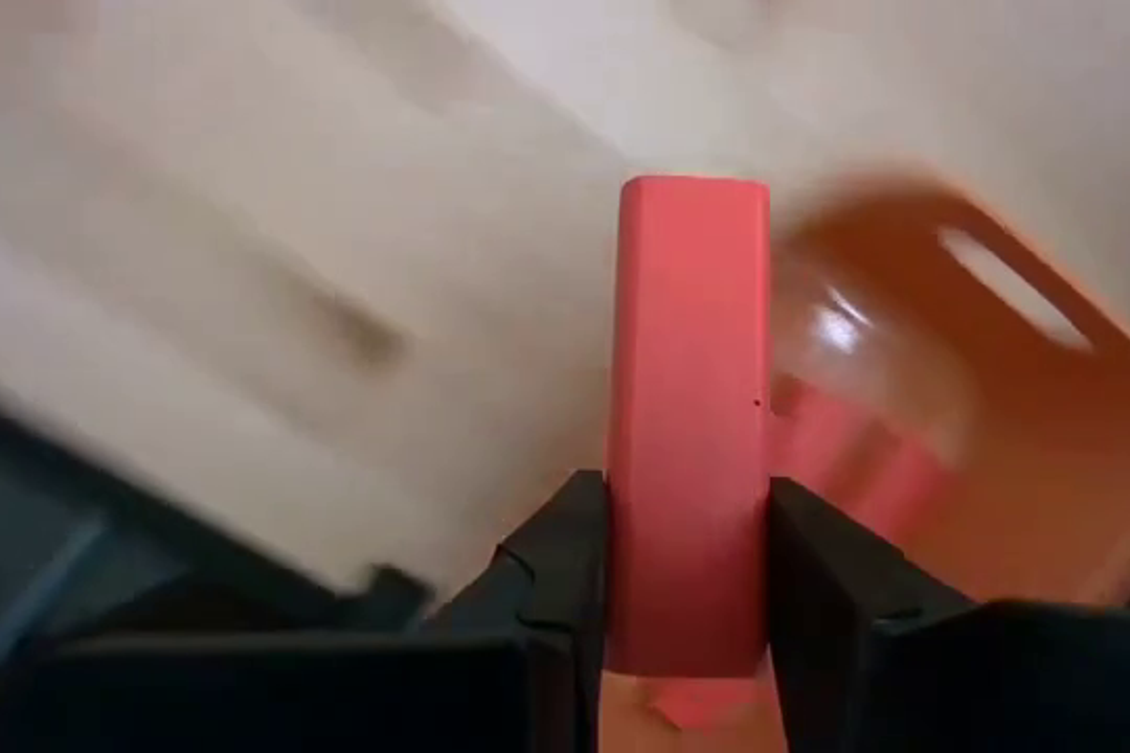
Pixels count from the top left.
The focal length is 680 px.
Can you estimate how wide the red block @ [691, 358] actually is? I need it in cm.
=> About 2.4 cm.
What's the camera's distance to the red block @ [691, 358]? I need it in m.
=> About 0.104 m.
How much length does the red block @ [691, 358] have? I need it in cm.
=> About 7.5 cm.
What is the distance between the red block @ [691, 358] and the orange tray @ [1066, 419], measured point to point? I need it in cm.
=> About 17.7 cm.
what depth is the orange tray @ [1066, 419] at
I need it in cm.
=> About 21.7 cm.
